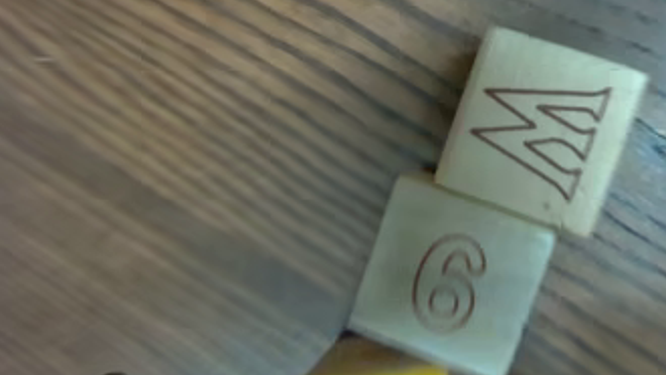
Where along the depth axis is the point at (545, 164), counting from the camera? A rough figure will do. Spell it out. eleven centimetres
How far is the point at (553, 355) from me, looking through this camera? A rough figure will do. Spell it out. fourteen centimetres
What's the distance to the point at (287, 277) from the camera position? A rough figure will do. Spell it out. sixteen centimetres
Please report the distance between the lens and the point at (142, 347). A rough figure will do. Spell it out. seventeen centimetres
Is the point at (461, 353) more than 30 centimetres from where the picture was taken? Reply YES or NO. NO
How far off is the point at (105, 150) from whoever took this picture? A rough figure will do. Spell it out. seventeen centimetres
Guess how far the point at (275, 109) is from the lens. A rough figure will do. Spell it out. fifteen centimetres
